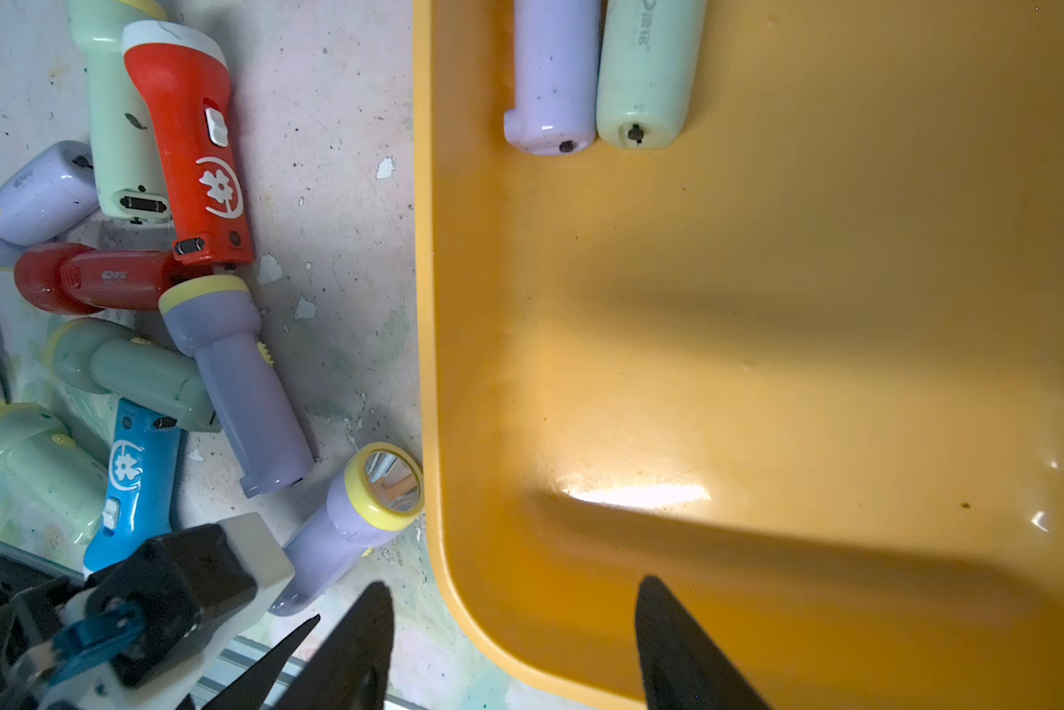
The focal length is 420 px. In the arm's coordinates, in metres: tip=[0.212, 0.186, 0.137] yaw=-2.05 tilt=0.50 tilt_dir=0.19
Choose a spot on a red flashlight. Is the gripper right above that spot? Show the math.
Red flashlight: at (71, 278)
Where the gripper would land: (583, 445)
Offset right in the image ≈ -0.322 m
Offset up in the image ≈ 0.082 m
Image right, in the arm's axes = (cos(yaw), sin(yaw)) = (cos(-2.05), sin(-2.05)) = (-0.461, -0.887)
Image up, in the arm's axes = (-sin(yaw), cos(yaw)) = (0.887, -0.461)
Move = offset right × image right + offset up × image up = -0.322 × (-0.461, -0.887) + 0.082 × (0.887, -0.461) = (0.221, 0.248) m
New position = tip + move = (0.212, 0.186) + (0.221, 0.248) = (0.433, 0.434) m
Distance to move = √(0.221² + 0.248²) = 0.332 m
Lined up (within 0.02 m)? 0.332 ≥ 0.02, so no
